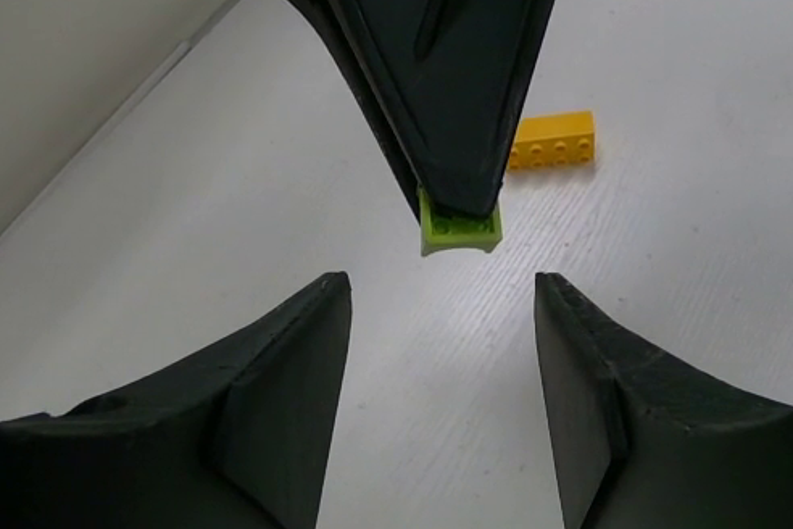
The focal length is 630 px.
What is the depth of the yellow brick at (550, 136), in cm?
44.6
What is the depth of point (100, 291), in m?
0.455
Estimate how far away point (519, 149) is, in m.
0.428
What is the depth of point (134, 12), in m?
0.531
